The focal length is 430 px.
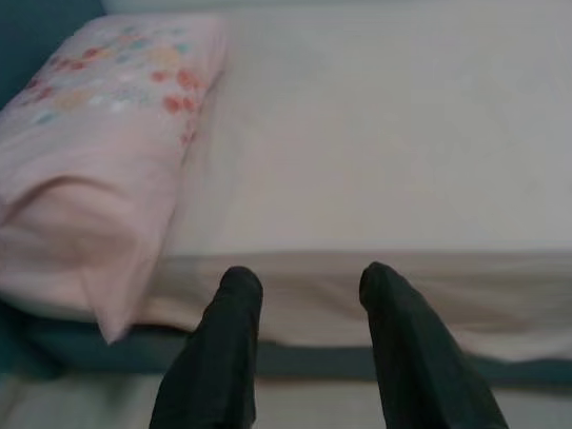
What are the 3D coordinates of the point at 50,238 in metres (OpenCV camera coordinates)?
(-0.300, 0.031, 0.542)

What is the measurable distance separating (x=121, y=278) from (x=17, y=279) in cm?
16.1

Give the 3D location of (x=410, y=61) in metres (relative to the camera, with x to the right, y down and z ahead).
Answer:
(0.251, -0.309, 0.874)

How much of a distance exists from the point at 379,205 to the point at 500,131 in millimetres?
262

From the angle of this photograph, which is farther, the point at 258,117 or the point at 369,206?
the point at 258,117

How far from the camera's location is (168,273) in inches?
24.16

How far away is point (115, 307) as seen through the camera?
1.767 feet

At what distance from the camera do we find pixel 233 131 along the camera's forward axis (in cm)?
76.8

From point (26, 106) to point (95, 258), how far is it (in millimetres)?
289

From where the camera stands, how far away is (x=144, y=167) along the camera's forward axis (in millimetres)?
575

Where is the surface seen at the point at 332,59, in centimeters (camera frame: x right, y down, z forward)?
(9.7, -32.5, 90.6)

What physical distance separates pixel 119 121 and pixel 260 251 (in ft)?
0.879

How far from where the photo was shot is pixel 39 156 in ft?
1.777

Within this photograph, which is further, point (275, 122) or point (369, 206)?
point (275, 122)

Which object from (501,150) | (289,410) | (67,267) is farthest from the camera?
(289,410)

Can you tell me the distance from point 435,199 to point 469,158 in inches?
4.26

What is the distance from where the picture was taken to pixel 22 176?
20.53 inches

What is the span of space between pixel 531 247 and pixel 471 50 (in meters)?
0.510

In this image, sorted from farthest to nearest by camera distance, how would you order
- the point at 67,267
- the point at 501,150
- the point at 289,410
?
the point at 289,410 > the point at 501,150 > the point at 67,267

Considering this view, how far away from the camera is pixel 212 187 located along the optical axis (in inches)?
26.48

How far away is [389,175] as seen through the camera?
2.151 feet

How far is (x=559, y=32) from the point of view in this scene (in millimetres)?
906
